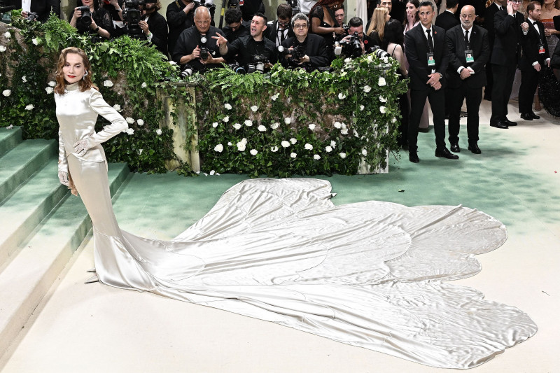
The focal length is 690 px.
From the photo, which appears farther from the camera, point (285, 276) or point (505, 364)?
point (285, 276)

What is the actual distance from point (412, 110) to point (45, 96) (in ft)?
15.1

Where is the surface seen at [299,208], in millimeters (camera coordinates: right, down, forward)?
(202, 220, 6980)

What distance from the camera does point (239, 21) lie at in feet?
31.2

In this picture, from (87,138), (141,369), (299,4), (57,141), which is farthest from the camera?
(299,4)

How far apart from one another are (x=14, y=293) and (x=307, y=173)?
4161mm

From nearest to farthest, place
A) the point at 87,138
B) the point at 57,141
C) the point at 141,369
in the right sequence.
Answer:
the point at 141,369 < the point at 87,138 < the point at 57,141

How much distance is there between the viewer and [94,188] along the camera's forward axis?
5.18 m

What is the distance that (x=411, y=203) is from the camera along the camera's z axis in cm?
738

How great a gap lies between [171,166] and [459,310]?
180 inches

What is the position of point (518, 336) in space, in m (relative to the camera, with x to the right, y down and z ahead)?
(1.59, 1.00, 4.59)

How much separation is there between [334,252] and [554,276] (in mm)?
1785

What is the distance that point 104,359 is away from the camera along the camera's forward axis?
4.40m

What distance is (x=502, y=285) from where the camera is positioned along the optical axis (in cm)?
542

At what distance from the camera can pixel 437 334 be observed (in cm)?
455

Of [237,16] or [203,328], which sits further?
[237,16]

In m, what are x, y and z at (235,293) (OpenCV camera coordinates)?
(-0.33, 0.80, 5.13)

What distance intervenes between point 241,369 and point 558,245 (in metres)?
3.42

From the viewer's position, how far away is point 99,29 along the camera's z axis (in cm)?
912

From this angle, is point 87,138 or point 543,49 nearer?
point 87,138

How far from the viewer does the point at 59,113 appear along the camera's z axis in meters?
5.12

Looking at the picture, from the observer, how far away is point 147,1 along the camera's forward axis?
9.46 metres

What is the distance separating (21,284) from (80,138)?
117 centimetres
